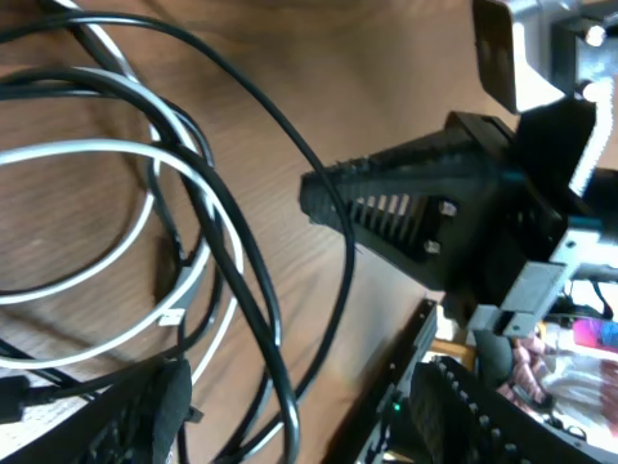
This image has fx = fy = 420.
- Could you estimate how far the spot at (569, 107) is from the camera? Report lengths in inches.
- I'd estimate 6.2 inches.
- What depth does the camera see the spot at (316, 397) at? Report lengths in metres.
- I'd say 0.385 metres.
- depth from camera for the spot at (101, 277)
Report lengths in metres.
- I'd say 0.190 metres.
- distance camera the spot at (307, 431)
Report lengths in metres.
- That's 0.379 metres.
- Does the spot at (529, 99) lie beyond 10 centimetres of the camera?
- yes
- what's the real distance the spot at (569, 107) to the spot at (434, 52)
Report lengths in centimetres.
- Approximately 40.5 centimetres.
